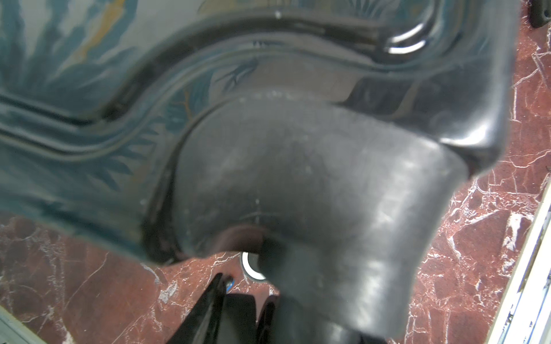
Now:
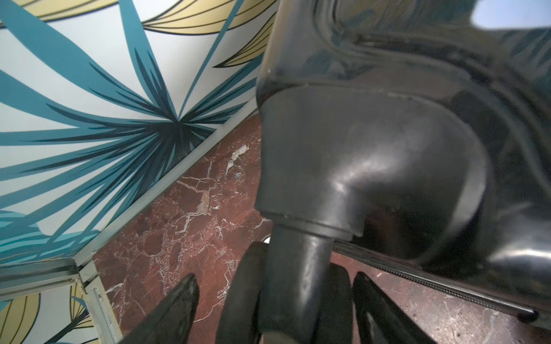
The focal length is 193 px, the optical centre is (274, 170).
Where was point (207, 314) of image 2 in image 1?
[102, 264]
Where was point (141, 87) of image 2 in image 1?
out of view
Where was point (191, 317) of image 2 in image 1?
on the gripper
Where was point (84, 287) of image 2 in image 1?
out of view
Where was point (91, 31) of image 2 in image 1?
out of view
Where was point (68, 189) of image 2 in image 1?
out of view
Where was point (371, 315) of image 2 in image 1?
on the gripper
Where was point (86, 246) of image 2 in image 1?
out of view
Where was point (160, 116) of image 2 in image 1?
out of view
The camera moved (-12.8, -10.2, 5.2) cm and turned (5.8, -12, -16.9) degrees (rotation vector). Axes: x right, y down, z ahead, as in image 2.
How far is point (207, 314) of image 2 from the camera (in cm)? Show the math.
In image 1: (102, 264)
Lens distortion: small, but non-square pixels can throw off triangulation
Depth ≈ 27.1 cm
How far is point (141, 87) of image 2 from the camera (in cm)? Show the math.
In image 1: out of view, so can't triangulate
Depth ≈ 23.3 cm
